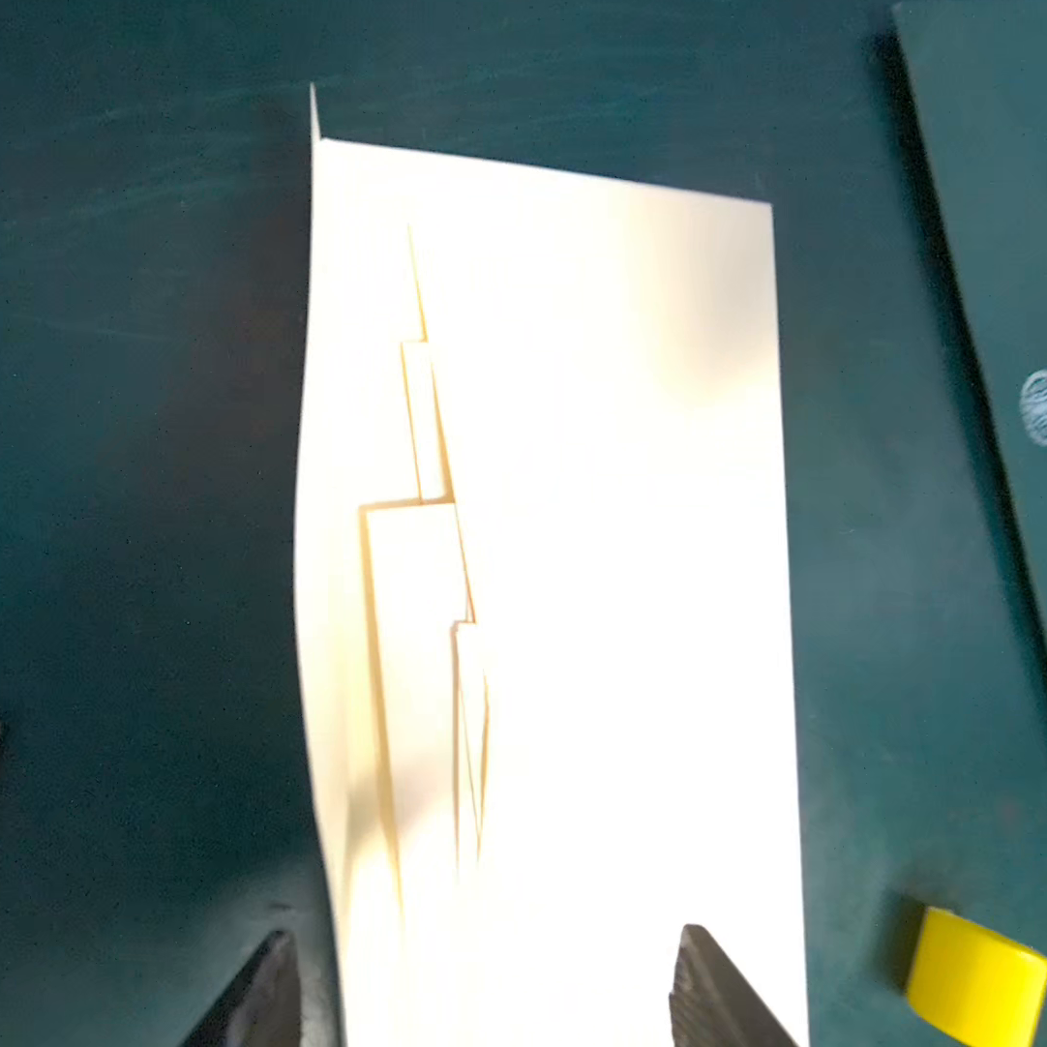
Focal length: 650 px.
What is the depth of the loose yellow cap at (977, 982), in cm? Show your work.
Physical size ≈ 2.7 cm
Edge pixels: (954, 1038), (998, 934)
Size in pixels = √((998 - 954)² + (1038 - 934)²) = 113 px
Distance = focal length × physical size / size in pixels = 650 × 2.7 / 113 = 15.5 cm
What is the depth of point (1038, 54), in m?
0.19
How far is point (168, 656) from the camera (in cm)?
12.5
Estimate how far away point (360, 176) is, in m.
0.14
